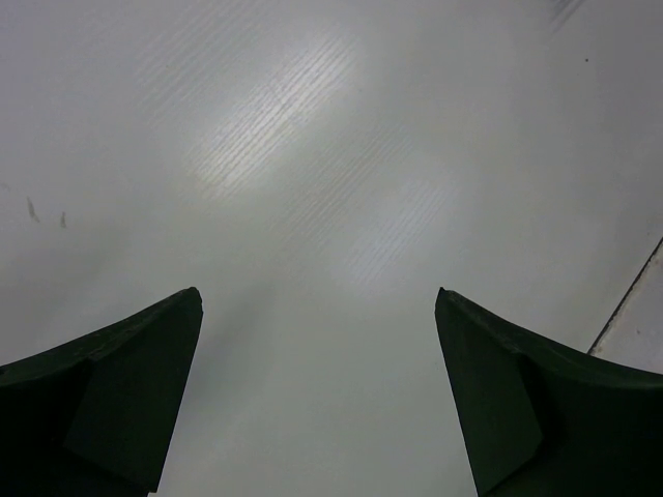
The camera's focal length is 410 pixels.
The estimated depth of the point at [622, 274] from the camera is 46.8 centimeters.
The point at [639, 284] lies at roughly 47.9 centimeters from the camera.
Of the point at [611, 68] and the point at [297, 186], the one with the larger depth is the point at [611, 68].
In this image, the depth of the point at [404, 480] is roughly 37.0 centimeters.
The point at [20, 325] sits 24.8 centimeters from the camera.
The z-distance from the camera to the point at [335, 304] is 32.9 centimeters.
